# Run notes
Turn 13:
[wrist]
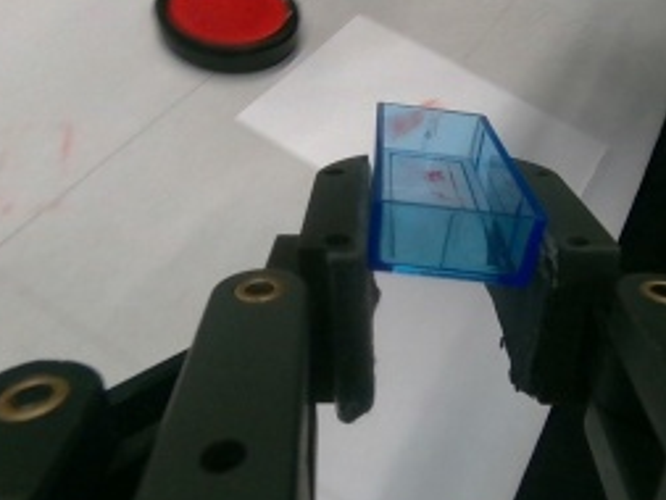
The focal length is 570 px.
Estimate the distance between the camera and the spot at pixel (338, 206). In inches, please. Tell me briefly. Roughly 4 inches.
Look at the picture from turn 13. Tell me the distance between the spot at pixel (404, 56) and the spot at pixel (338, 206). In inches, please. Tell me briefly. Just about 9 inches.
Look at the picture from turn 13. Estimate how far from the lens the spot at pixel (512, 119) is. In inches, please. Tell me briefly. Estimated at 11 inches.
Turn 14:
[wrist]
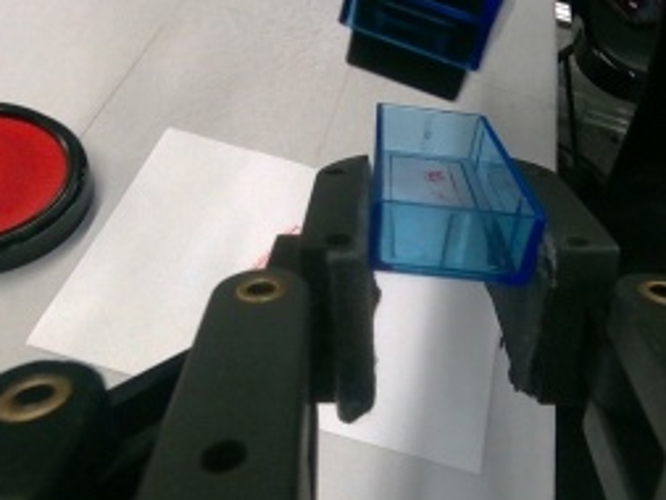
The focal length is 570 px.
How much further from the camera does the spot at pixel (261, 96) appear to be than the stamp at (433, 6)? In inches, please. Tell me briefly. That's about 6 inches.
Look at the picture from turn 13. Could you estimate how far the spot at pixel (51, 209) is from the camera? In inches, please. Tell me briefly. Around 9 inches.
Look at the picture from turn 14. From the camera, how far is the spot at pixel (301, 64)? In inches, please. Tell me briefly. About 11 inches from the camera.
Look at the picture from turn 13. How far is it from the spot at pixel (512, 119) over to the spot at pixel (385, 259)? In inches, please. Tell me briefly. approx 8 inches
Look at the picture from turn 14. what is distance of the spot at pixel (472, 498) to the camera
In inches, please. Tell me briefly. Approximately 7 inches.
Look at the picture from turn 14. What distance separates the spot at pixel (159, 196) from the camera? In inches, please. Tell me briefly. 9 inches or so.
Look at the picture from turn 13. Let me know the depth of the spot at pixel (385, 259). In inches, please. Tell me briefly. I'd estimate 4 inches.
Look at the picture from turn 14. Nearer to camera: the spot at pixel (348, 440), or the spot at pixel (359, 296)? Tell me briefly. The nearer one is the spot at pixel (359, 296).
